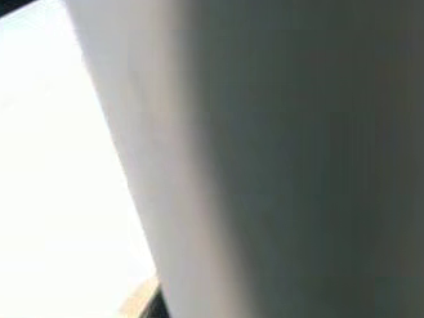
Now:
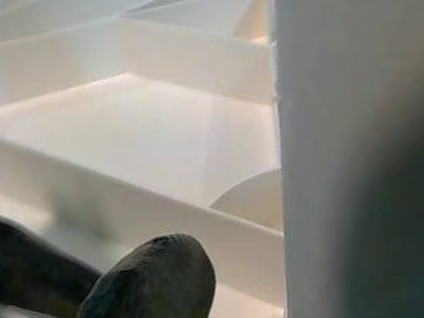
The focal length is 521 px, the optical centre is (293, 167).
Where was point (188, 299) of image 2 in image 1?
on the gripper
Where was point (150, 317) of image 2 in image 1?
on the gripper
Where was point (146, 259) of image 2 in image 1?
on the gripper
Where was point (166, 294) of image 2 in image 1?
on the gripper
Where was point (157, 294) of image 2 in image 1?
on the gripper
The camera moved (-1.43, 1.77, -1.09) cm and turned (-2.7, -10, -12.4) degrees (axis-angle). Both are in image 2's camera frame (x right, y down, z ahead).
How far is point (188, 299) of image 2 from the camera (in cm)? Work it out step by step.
Match in image 1: it moves with the camera, so can't triangulate
Depth by eye ≈ 7.6 cm
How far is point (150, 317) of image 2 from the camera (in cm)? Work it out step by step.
Match in image 1: it moves with the camera, so can't triangulate
Depth by eye ≈ 6.8 cm
